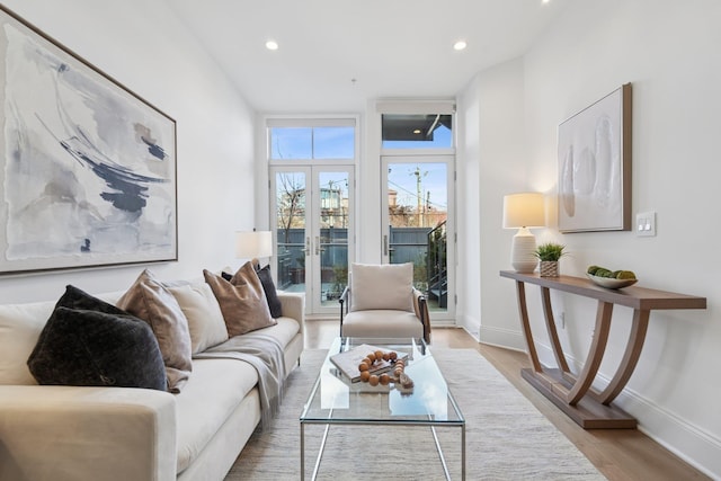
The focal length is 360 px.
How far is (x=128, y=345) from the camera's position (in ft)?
4.11

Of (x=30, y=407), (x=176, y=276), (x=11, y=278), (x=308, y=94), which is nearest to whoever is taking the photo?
(x=30, y=407)

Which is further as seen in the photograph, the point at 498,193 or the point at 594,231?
the point at 498,193

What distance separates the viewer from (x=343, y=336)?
2.92m

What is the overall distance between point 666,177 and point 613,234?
20.3 inches

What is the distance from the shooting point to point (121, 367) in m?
1.22

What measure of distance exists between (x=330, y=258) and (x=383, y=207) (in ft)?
3.69

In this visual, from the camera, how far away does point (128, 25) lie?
2.29 metres

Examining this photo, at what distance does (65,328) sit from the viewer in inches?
47.1

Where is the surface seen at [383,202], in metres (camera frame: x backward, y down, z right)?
(-4.85, -0.52, 0.31)

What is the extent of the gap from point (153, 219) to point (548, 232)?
128 inches

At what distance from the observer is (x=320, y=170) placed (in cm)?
524

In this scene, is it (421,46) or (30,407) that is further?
(421,46)

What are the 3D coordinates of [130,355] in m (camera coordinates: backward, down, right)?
(-1.25, 0.40, -0.81)

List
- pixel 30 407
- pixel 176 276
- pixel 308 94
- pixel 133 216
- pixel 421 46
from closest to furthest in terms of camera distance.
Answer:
pixel 30 407, pixel 133 216, pixel 176 276, pixel 421 46, pixel 308 94

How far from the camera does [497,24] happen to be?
3.10 m

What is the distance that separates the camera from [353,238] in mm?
5242

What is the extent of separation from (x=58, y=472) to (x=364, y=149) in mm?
4566

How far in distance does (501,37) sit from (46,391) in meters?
3.95

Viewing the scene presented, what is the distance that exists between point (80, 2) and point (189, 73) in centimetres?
122

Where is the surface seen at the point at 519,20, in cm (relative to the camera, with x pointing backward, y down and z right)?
(-306, -189, 137)

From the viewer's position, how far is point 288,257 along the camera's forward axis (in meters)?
5.28

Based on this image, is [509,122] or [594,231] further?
[509,122]
